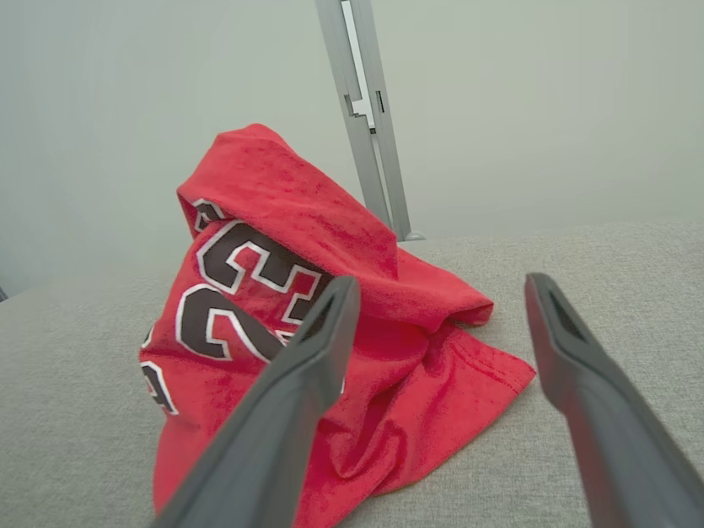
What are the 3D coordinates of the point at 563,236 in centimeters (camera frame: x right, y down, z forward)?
(21.6, -2.8, 39.8)

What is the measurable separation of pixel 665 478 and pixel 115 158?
98.2 centimetres

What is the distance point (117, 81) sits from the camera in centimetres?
78.9

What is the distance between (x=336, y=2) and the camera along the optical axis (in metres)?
0.63

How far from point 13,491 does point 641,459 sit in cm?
35.9

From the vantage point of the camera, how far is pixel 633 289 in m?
0.29

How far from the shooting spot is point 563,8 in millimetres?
542

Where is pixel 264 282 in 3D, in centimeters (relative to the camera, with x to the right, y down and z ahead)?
(-4.3, 0.9, 22.1)

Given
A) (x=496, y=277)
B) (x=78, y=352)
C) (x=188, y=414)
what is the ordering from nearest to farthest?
1. (x=188, y=414)
2. (x=496, y=277)
3. (x=78, y=352)

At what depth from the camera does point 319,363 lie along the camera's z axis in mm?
85

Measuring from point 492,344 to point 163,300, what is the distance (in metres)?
0.34

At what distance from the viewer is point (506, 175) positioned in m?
0.68

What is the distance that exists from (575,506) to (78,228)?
3.502 feet

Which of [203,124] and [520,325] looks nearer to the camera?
[520,325]

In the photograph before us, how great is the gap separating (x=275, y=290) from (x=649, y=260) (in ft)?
1.03

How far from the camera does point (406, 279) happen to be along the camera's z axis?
27.4 cm

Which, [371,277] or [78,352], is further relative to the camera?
[78,352]

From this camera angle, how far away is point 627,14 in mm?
522

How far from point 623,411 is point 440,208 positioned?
70.6 cm

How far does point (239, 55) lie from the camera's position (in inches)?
27.87

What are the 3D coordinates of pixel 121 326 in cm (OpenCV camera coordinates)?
(-21.4, 5.9, 43.3)

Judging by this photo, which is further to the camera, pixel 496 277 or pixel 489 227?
pixel 489 227

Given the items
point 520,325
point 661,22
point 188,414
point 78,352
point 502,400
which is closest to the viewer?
point 188,414
